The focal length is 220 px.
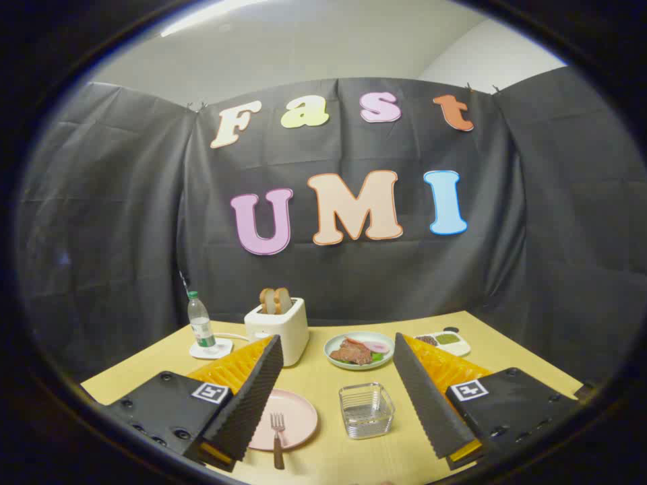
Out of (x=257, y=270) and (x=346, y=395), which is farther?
(x=257, y=270)

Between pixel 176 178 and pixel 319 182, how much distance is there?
0.766 meters

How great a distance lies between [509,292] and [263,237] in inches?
43.55

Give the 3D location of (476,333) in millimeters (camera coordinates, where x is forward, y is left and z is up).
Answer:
(536, -499, -344)

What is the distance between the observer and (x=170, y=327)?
840 millimetres

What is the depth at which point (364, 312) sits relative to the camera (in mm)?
847

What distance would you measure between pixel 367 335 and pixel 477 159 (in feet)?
3.156

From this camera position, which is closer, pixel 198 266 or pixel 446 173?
pixel 446 173

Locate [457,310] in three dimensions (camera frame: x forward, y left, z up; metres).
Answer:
(0.762, -0.561, -0.328)

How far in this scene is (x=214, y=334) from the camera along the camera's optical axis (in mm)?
697

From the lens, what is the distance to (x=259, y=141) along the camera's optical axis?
91.0 centimetres

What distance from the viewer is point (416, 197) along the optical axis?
0.808 m

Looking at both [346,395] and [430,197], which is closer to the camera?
[346,395]

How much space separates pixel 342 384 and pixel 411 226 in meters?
0.677

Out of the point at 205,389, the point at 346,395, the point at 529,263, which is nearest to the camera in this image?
the point at 205,389

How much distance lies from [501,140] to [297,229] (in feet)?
3.516

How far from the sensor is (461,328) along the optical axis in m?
0.602

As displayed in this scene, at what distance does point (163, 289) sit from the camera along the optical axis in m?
0.851

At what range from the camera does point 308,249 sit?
0.879 metres

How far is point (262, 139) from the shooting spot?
908 millimetres

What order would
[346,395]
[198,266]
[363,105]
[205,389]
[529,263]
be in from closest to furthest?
[205,389] < [346,395] < [529,263] < [363,105] < [198,266]

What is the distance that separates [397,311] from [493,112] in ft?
4.095

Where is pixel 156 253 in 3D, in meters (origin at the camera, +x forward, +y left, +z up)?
(0.847, 0.824, -0.050)
